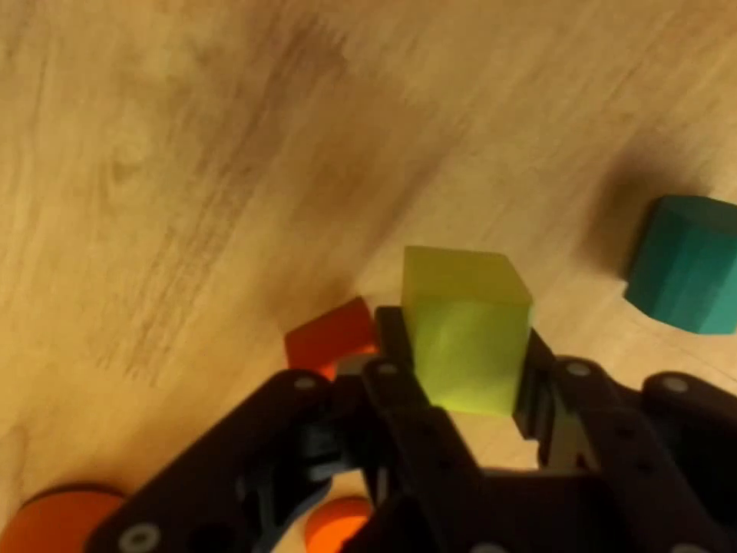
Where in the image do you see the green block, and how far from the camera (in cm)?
[704,264], 19.1 cm

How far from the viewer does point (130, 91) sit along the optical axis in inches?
6.03

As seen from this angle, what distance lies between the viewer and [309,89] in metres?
0.164

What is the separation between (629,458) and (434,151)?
0.116 m

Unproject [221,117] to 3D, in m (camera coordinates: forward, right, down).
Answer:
(0.162, -0.043, -0.046)

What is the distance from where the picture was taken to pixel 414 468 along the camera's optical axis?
87mm

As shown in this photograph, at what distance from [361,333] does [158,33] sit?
0.351 ft

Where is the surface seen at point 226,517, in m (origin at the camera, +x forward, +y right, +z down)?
(0.084, -0.022, 0.036)

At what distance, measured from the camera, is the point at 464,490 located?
8.2 cm

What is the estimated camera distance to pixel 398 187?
186 mm

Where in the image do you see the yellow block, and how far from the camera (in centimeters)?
(466, 339), 14.0 centimeters

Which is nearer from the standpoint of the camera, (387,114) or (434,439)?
(434,439)

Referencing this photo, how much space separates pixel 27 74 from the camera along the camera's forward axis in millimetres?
146

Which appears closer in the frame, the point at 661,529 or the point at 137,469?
the point at 661,529

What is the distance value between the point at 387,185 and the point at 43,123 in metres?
0.102

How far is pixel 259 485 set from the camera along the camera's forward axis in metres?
0.096

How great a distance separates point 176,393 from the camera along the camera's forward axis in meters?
0.205

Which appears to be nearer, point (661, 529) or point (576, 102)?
point (661, 529)

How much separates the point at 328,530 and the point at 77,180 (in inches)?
6.99
